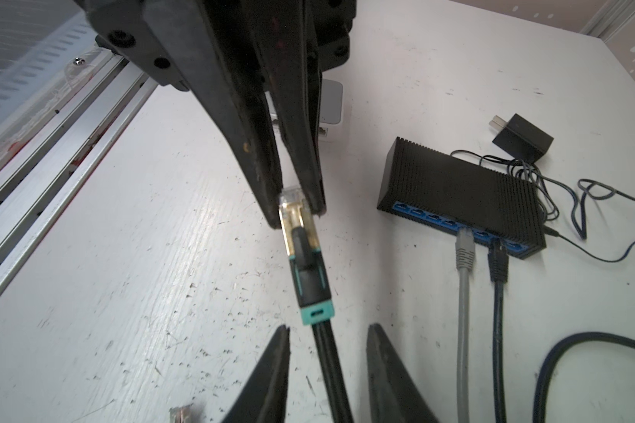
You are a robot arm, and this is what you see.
From the camera's view, which side of the gripper, right or left, is opposite the side the black switch is on?
[A] right
[B] left
Answer: [B] left
If someone wants to set a spoon beside the black switch on the same side as the gripper, which side, right or left, in the camera's view should they use?
[A] right
[B] left
Answer: [B] left
